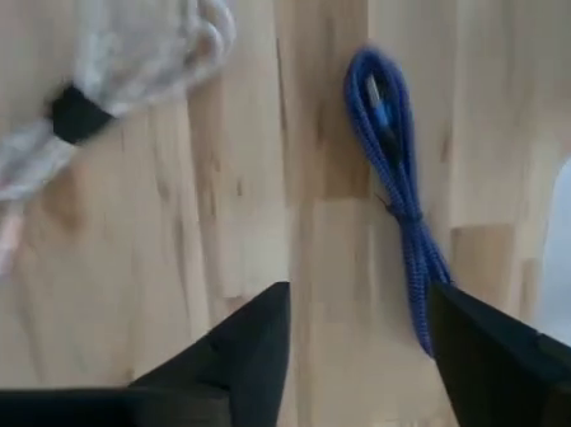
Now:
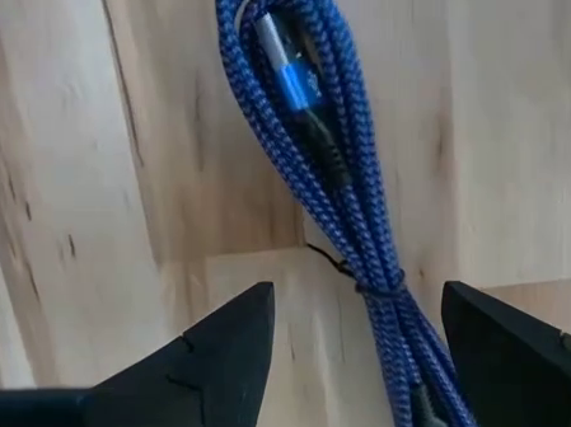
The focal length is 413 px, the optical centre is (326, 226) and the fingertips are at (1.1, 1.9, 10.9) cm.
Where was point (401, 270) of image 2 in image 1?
[421, 211]
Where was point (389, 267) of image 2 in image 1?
[417, 208]
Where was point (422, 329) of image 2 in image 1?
[431, 244]
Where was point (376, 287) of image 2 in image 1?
[410, 217]
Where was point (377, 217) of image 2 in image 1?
[414, 181]
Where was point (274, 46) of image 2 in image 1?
[374, 93]
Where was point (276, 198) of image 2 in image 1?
[357, 170]
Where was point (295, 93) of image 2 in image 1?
[381, 116]
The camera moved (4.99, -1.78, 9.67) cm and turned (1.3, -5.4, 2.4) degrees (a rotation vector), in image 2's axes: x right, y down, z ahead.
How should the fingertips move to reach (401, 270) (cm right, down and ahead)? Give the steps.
In image 1: (421, 211)
Lens distortion: small
With the camera's turn undone = (421, 211) rotated by (-1.3, 5.4, -2.4) degrees = (462, 215)
Disparity in x = 462 - 401 = 61 px
Pixels from centre = 462 - 326 = 136 px
Depth = (focal length × move right - pixels from centre × move ahead) / disparity = (413 × 4.99 - 136 × 9.67) / 61 = (2060.87 - 1315.12) / 61 = 745.75 / 61 = 12.2 cm
Right of the camera = (x - centre x) × depth / focal length = (401 - 326) × 12.2 / 413 = 2.2 cm
Down from the camera = (y - centre y) × depth / focal length = (270 - 226) × 12.2 / 413 = 1.3 cm
From the fingertips = (right, down, depth) - fingertips = (2.2, 1.3, 12.2) - (1.1, 1.9, 10.9) = (1.1, -0.6, 1.3) cm
Is that point where the fingertips would close? maybe
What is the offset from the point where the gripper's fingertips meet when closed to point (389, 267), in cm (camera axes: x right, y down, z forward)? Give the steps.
In image 1: (417, 208)
Lens distortion: small
With the camera's turn undone = (417, 208) rotated by (-1.3, 5.4, -2.4) degrees = (458, 212)
Disparity in x = 458 - 389 = 69 px
Pixels from centre = 458 - 326 = 132 px
Depth = (focal length × move right - pixels from centre × move ahead) / disparity = (413 × 4.99 - 132 × 9.67) / 69 = (2060.87 - 1276.44) / 69 = 784.43 / 69 = 11.4 cm
Right of the camera = (x - centre x) × depth / focal length = (389 - 326) × 11.4 / 413 = 1.7 cm
Down from the camera = (y - centre y) × depth / focal length = (267 - 226) × 11.4 / 413 = 1.1 cm
From the fingertips = (right, down, depth) - fingertips = (1.7, 1.1, 11.4) - (1.1, 1.9, 10.9) = (0.6, -0.8, 0.5) cm
Is that point where the fingertips would close? maybe
